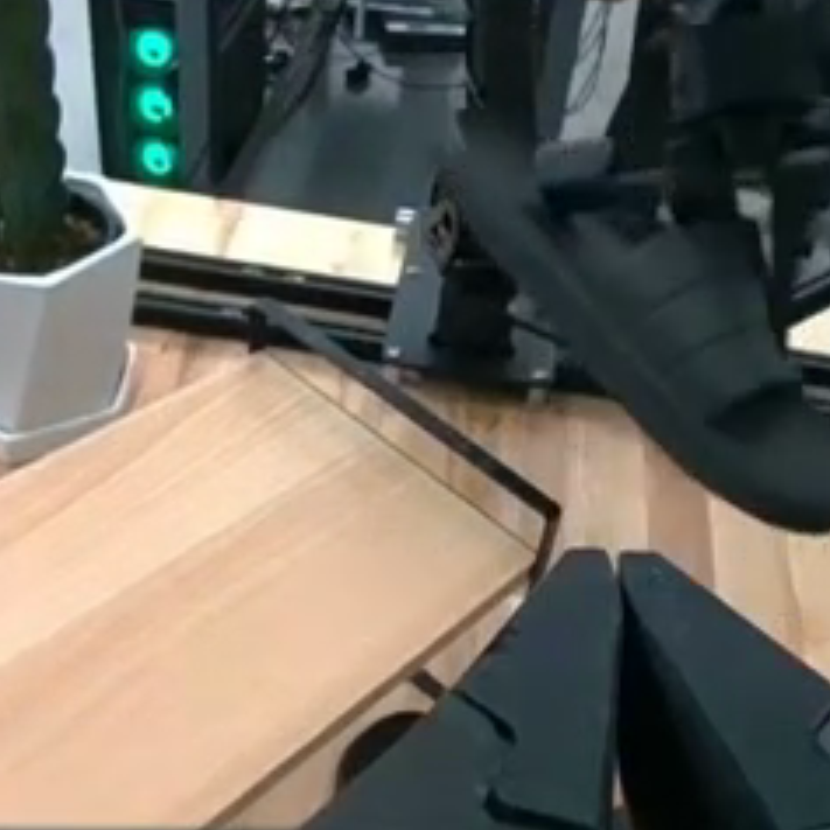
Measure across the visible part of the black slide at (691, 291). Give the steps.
Physical size ≈ 9.4 cm
Edge pixels: (597, 381), (755, 232)
Apparent size = sqrt((755 - 597)^2 + (381 - 232)^2) = 217 px
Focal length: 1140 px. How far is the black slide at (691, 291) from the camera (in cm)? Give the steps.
Distance from the camera = focal length * physical size / apparent size = 1140 * 9.4 / 217 = 49.4 cm
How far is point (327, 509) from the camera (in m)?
0.54
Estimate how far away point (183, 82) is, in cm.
211.7
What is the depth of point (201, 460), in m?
0.55
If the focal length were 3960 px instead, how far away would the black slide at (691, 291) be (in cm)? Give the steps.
Distance from the camera = focal length * physical size / apparent size = 3960 * 9.4 / 217 = 171.5 cm
